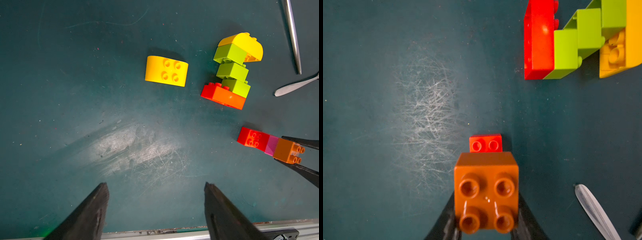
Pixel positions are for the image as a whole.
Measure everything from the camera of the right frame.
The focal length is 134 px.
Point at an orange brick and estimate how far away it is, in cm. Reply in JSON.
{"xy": [486, 193], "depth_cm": 6.6}
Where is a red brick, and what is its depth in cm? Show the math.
Pixel: (485, 143)
Edge pixels: (469, 144), (502, 143)
Size in pixels = √((502 − 469)² + (144 − 143)²) = 33 px
Physical size ≈ 3.3 cm
Depth = focal length × physical size / size in pixels = 134 × 3.3 / 33 = 13.4 cm
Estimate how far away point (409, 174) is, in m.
0.15
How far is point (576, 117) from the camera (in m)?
0.14
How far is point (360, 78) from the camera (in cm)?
16.2
